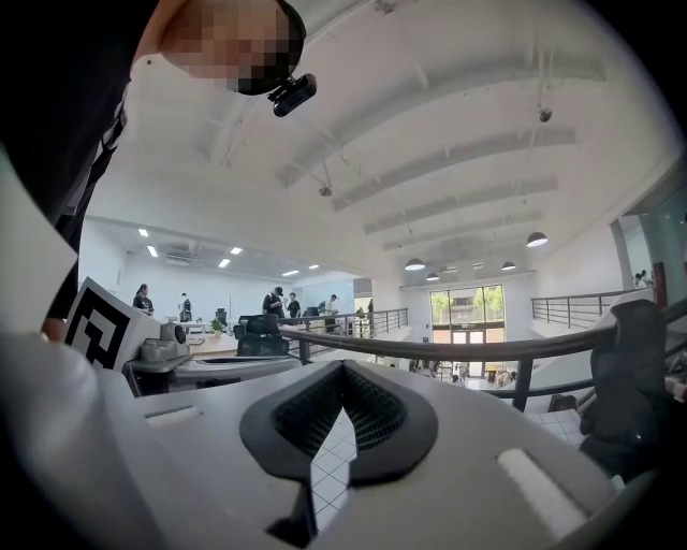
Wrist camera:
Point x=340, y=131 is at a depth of 1.91 m.
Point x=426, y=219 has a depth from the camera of 4.19 m.
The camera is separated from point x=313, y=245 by 3.53 m.
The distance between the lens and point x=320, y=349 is 3.61 m.
